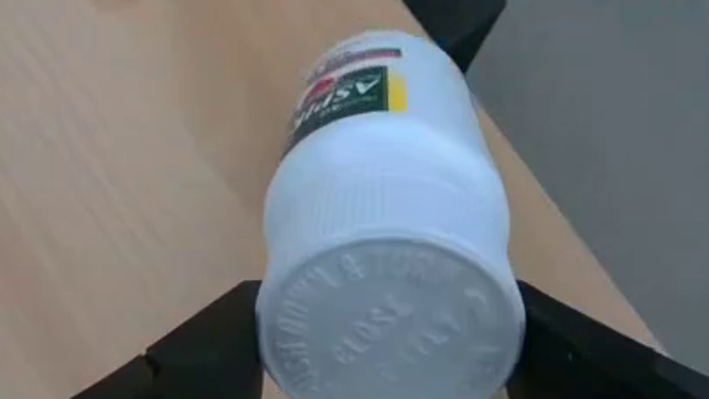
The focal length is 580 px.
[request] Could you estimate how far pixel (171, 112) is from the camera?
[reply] The depth is 0.181 meters.
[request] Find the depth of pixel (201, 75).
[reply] Looks like 0.182 meters.
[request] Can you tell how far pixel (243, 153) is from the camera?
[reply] Roughly 0.182 meters.
